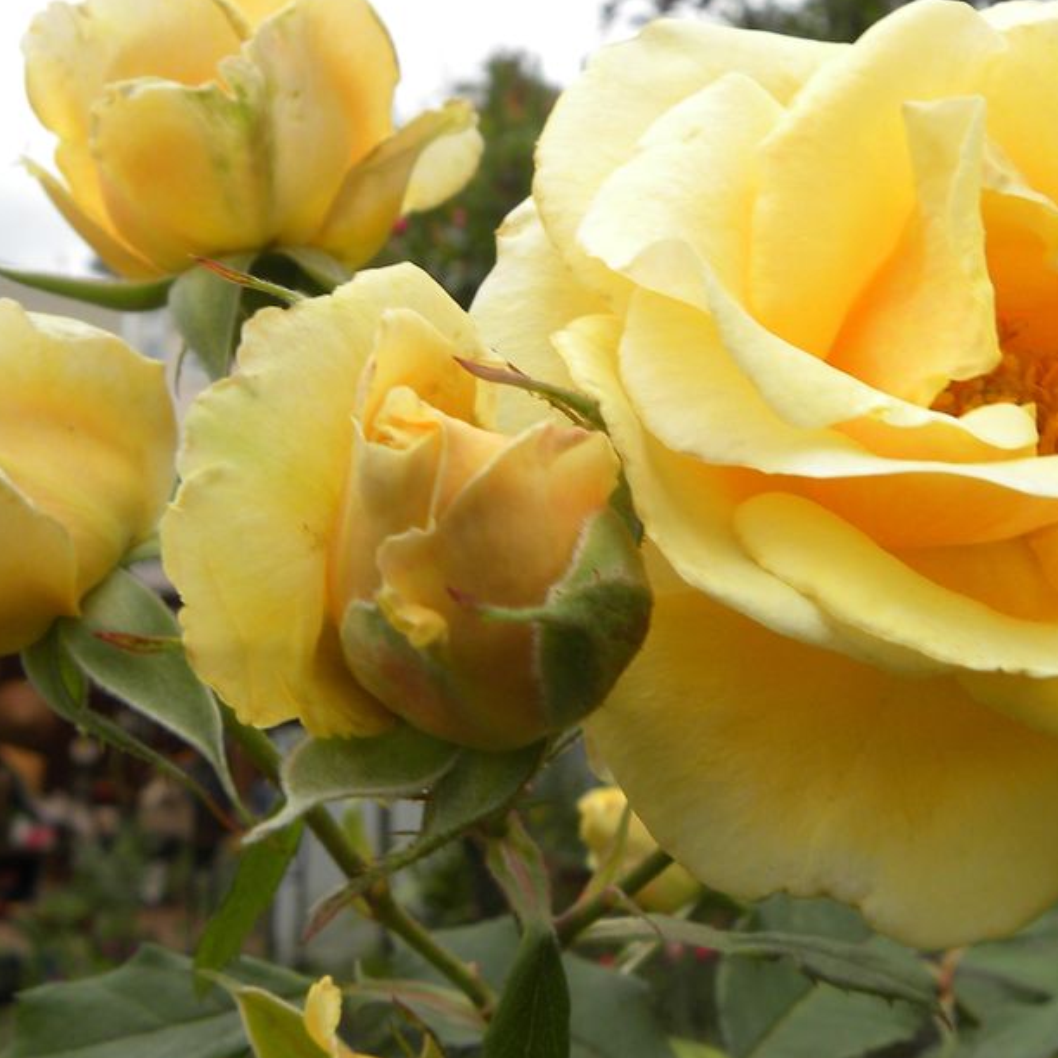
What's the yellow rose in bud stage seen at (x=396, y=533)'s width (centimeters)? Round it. Looks like 4 cm.
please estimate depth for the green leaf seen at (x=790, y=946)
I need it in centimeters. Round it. Looks like 28 cm.
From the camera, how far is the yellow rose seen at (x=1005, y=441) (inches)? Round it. Somewhere near 7 in.
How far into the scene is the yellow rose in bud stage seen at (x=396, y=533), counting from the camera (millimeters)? Roughly 195 mm from the viewpoint.
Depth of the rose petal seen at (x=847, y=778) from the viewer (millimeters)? I'd say 194 mm.
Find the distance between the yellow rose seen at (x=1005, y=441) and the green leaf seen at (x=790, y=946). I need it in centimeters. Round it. 11 cm
